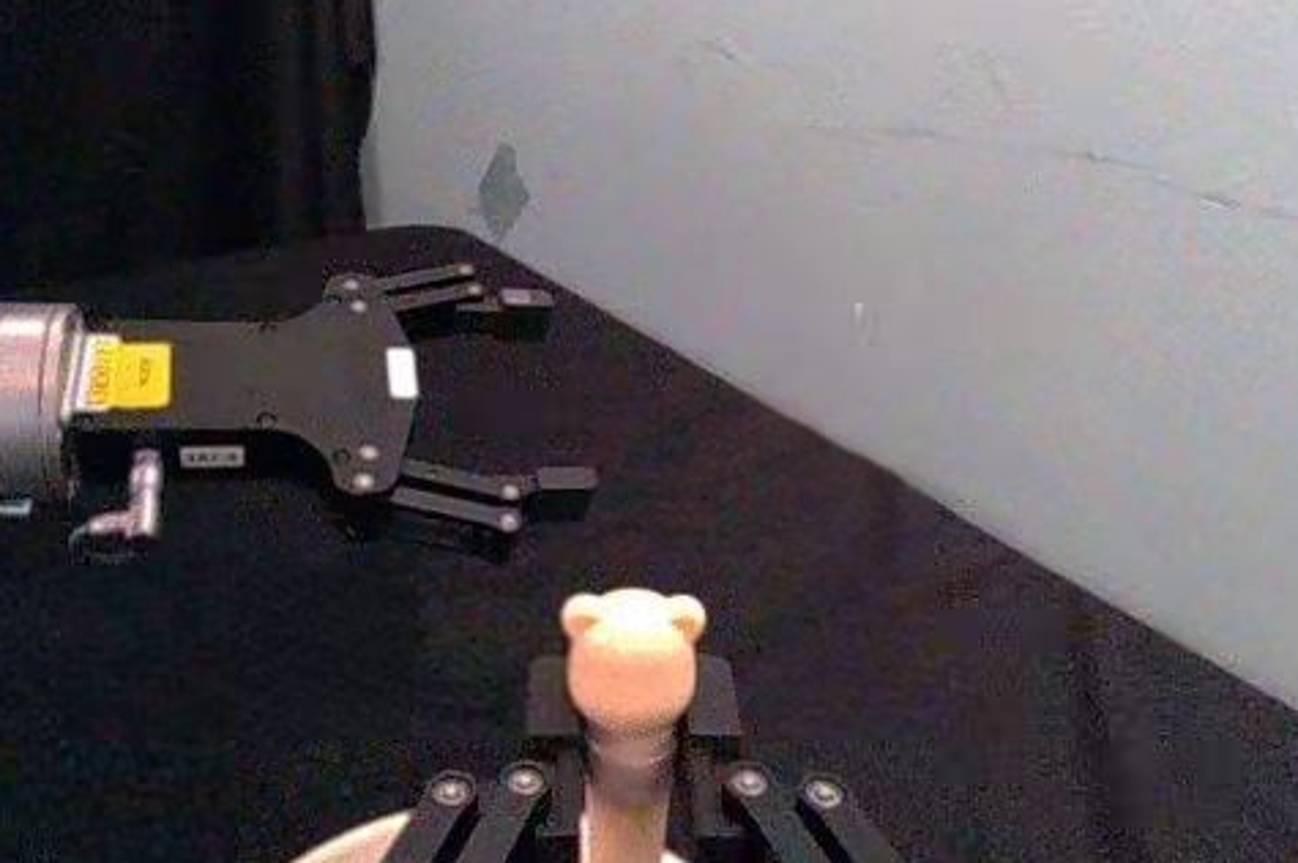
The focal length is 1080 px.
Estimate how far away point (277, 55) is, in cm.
87.1
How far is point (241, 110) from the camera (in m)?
0.92
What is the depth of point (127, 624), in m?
0.41
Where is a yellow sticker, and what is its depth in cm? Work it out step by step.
Pixel: (127, 375)
Endpoints: (86, 374), (170, 374)
Apparent size = 170 - 86 = 84 px
Physical size ≈ 2.3 cm
Depth = focal length × physical size / apparent size = 1080 × 2.3 / 84 = 29.6 cm
